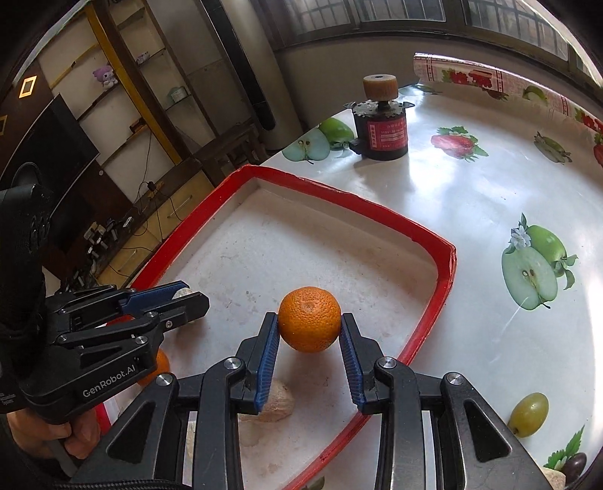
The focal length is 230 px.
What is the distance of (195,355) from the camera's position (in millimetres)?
153

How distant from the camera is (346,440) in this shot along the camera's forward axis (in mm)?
84

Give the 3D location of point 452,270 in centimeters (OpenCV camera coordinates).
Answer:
(8.1, 0.6, 11.2)

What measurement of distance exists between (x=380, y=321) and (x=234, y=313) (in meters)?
0.10

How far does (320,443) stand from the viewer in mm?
104

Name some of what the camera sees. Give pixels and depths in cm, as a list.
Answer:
- glossy fruit-print tablecloth (490,196): 16.2 cm
- round orange tangerine (310,319): 10.8 cm

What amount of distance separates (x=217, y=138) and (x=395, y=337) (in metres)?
1.62

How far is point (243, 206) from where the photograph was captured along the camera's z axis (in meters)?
0.23

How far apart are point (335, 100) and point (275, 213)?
1698mm

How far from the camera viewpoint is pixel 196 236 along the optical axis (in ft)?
0.68

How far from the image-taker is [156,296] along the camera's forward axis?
149 millimetres

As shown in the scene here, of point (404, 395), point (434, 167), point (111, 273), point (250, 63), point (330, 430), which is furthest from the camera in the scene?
point (111, 273)

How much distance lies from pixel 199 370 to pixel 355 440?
11.9 cm

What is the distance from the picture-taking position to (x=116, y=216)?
4.717 feet

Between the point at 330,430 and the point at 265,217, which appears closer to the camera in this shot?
the point at 330,430

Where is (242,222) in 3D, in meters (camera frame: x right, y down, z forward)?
(-0.061, -0.035, 0.213)

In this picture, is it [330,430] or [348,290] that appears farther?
[348,290]

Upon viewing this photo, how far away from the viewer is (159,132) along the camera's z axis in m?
1.33
